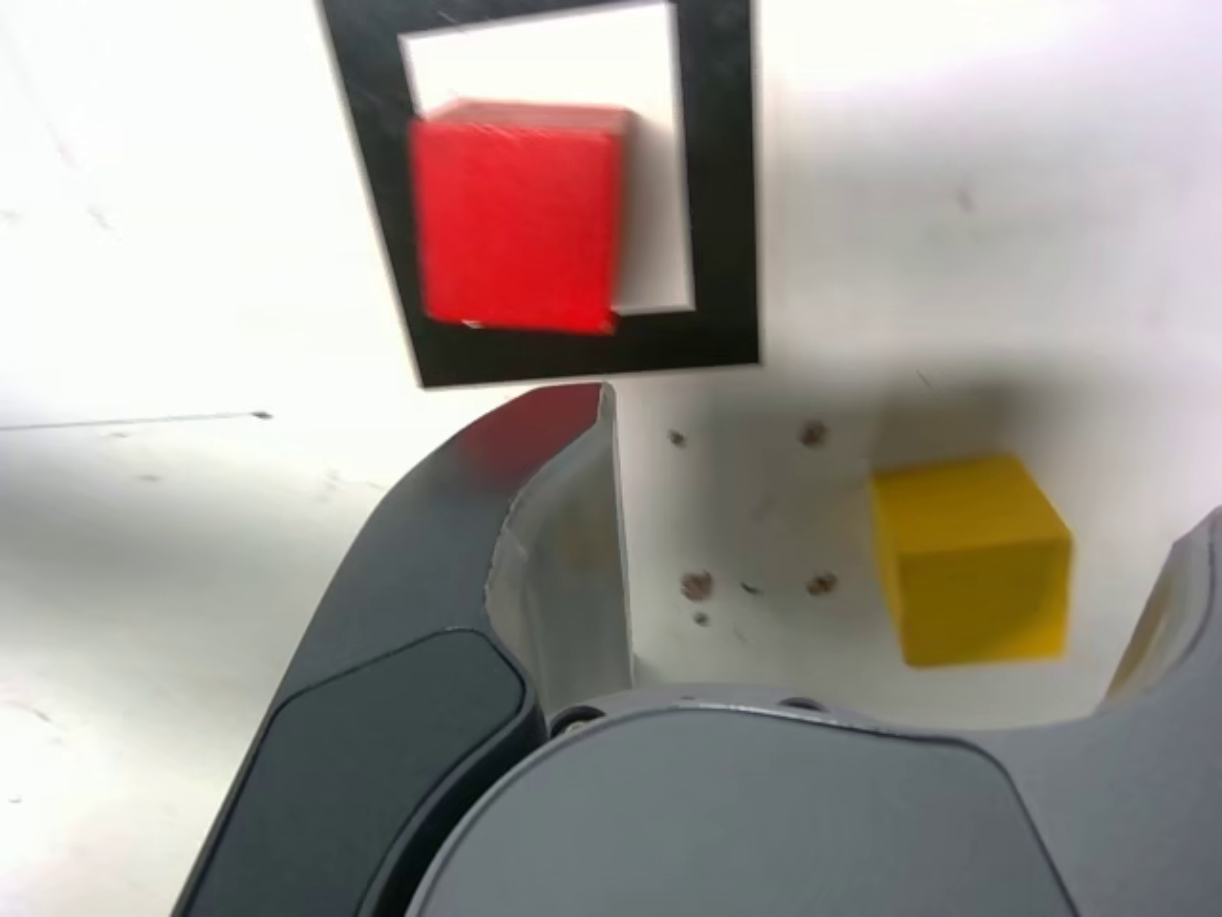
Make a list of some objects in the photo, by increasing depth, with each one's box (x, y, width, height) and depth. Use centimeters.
- red cube: [411, 101, 219, 233], 14.6 cm
- yellow cube: [871, 455, 200, 212], 18.2 cm

